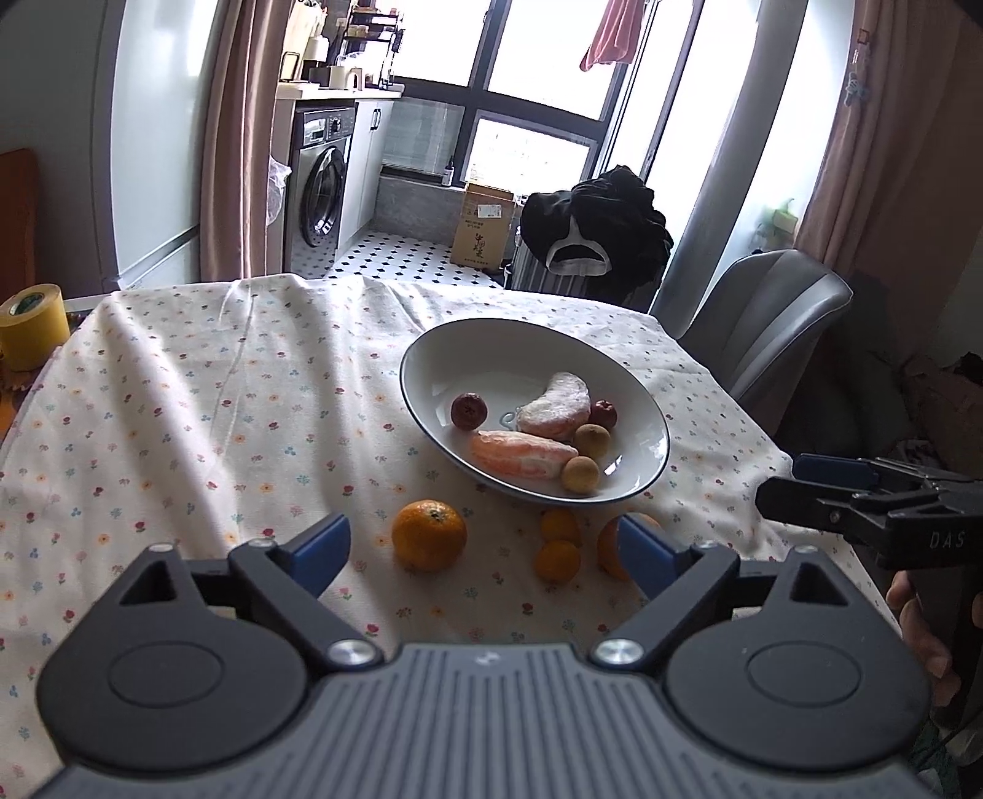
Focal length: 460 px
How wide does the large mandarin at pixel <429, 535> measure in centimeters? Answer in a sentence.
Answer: In reality, the large mandarin at pixel <429, 535> is 4.0 cm wide.
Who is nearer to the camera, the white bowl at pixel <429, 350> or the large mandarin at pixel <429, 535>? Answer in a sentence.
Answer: When the white bowl at pixel <429, 350> and the large mandarin at pixel <429, 535> are compared by distance to the camera, the closer is the large mandarin.
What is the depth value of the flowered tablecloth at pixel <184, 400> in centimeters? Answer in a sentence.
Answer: From where the picture was taken, the flowered tablecloth at pixel <184, 400> is about 28.0 cm away.
